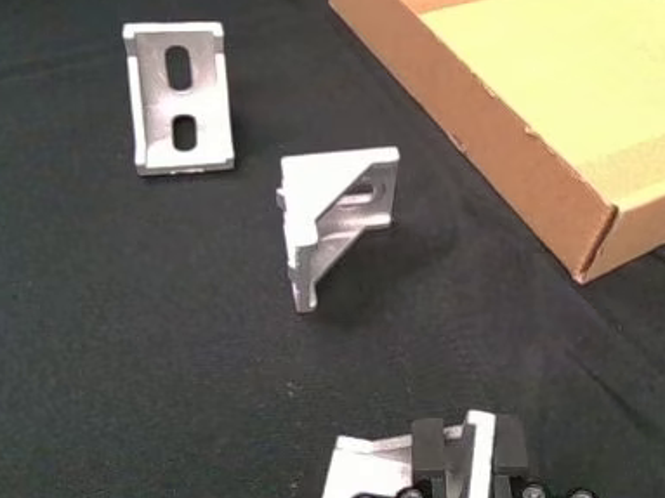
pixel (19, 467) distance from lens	19.7 cm.
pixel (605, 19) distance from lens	35.6 cm.
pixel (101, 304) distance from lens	22.9 cm.
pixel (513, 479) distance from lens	14.1 cm.
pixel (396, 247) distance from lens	25.1 cm.
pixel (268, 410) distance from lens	20.9 cm.
